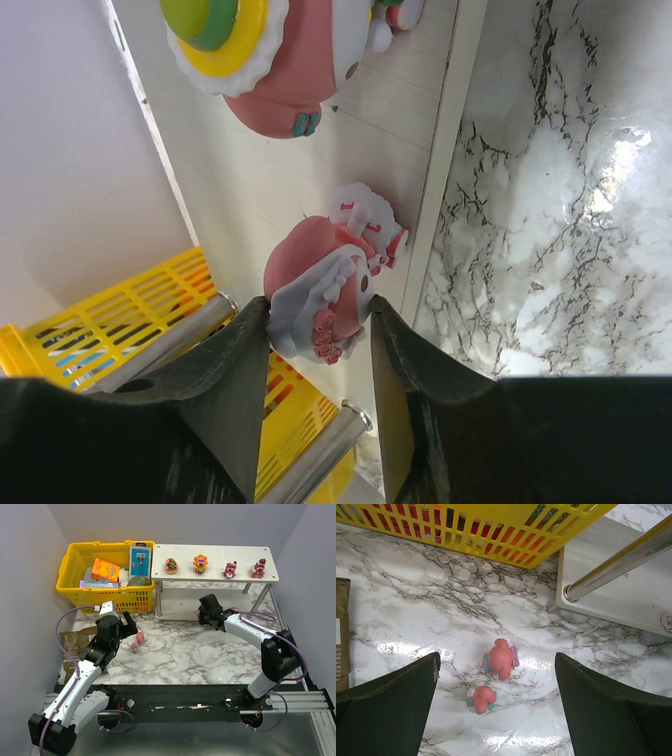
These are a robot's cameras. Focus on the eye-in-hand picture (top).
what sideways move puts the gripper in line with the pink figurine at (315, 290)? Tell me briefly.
Probably 0.1 centimeters to the left.

